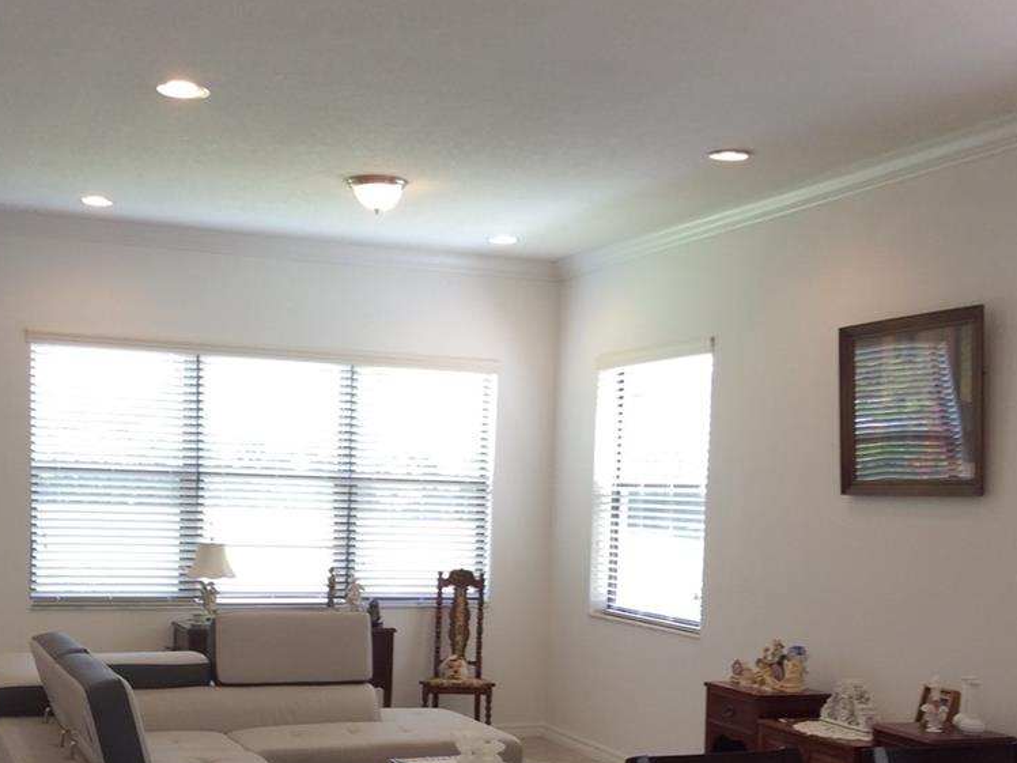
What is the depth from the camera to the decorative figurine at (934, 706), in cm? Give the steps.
Opposite edges: (941, 686), (930, 733)
True size across the line of sight ≈ 17.3 cm
Size in pixels = √((941 - 930)² + (733 - 686)²) = 48 px
Focal length ≈ 1550 px
Distance from the camera = focal length · true size / size in pixels = 1550 · 17.3 / 48 = 558.6 cm
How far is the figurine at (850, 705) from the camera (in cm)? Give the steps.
Opposite edges: (820, 714), (874, 714)
True size across the line of sight ≈ 22.0 cm
Size in pixels = 874 - 820 = 54 px
Distance from the camera = focal length · true size / size in pixels = 1550 · 22.0 / 54 = 631.5 cm
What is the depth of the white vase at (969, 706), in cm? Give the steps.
Opposite edges: (965, 678), (972, 734)
True size across the line of sight ≈ 19.8 cm
Size in pixels = √((972 - 965)² + (734 - 678)²) = 56 px
Distance from the camera = focal length · true size / size in pixels = 1550 · 19.8 / 56 = 548.0 cm
